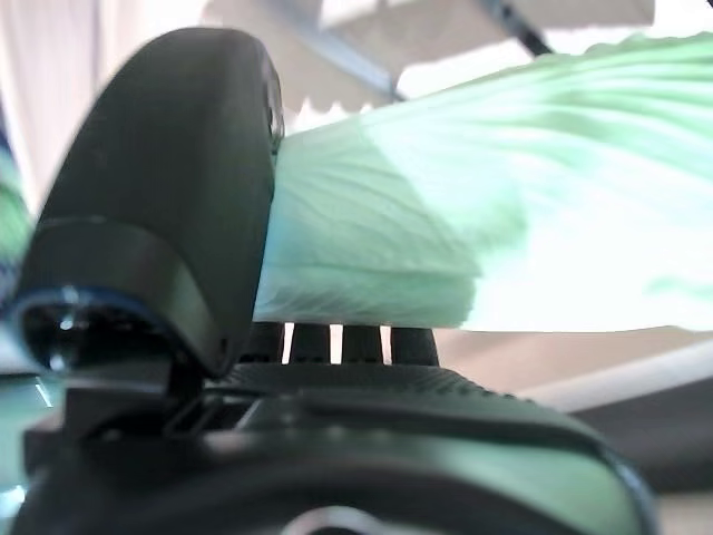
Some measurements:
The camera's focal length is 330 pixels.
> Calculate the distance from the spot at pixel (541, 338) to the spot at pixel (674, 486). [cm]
10.8cm
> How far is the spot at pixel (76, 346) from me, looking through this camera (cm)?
5.0cm
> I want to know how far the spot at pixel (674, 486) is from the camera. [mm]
185mm
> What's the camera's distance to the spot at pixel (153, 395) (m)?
0.049m
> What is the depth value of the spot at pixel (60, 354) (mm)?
50mm
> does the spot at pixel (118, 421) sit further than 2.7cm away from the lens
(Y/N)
Y
